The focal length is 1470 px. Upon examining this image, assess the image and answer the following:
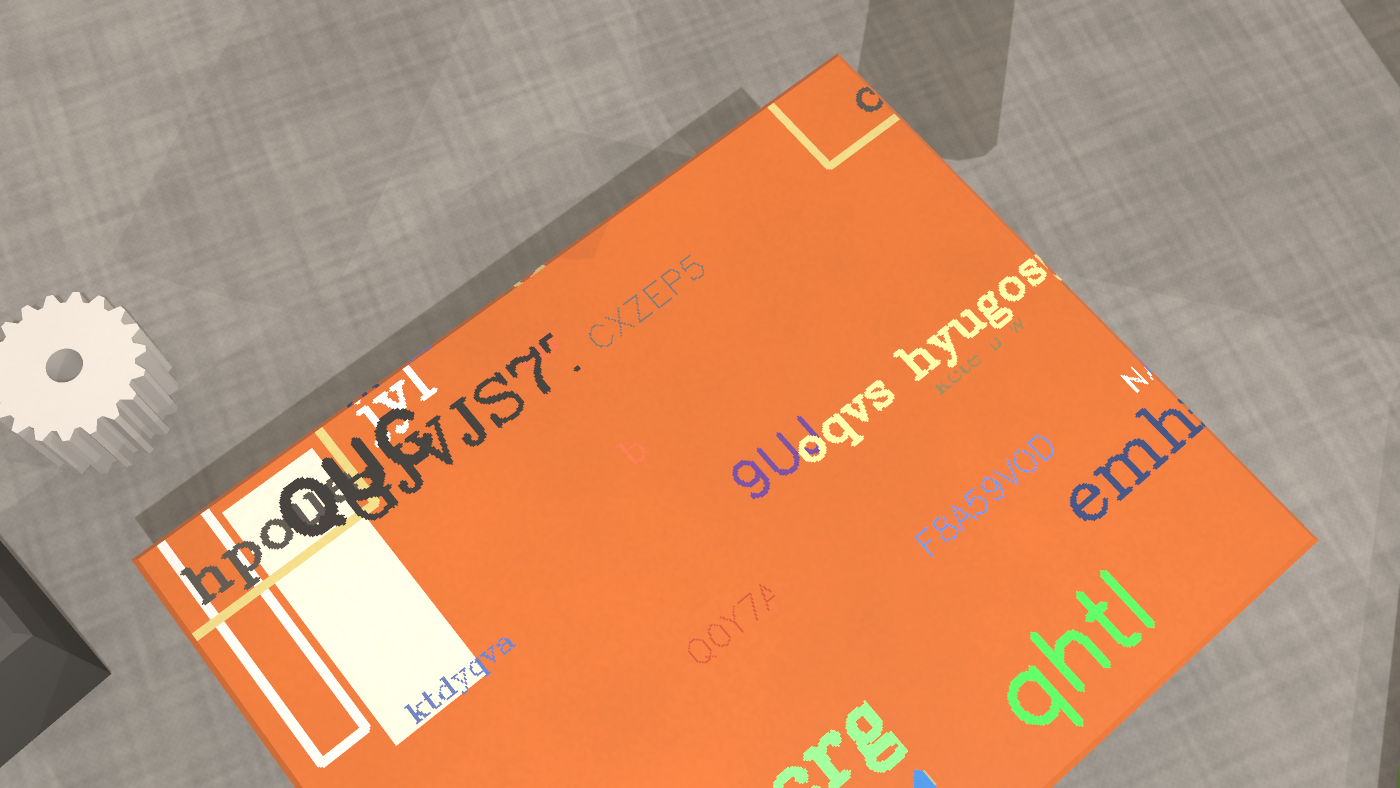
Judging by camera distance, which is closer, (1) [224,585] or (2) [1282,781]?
(1) [224,585]

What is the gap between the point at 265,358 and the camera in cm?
23.6

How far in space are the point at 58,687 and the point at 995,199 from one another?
165 mm

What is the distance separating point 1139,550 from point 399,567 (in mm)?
94

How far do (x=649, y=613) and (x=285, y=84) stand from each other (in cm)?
12.5

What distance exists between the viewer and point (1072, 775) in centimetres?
21.8

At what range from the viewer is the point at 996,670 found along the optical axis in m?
0.18

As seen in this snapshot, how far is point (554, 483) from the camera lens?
18.9 cm

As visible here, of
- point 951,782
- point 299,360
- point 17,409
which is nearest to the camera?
point 951,782

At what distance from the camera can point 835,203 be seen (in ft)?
0.67

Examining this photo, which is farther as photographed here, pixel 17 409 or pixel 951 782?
pixel 17 409

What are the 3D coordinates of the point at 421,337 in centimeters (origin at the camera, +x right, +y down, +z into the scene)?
(-4.5, -0.9, 23.8)

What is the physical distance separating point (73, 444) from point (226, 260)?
0.137 ft

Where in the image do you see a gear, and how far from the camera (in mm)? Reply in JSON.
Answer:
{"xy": [83, 383], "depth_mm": 217}

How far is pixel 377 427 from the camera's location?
191mm

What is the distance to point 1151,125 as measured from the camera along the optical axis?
257 mm

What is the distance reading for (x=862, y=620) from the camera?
0.18m

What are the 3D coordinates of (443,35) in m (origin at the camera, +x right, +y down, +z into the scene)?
(-0.045, -0.063, 0.258)
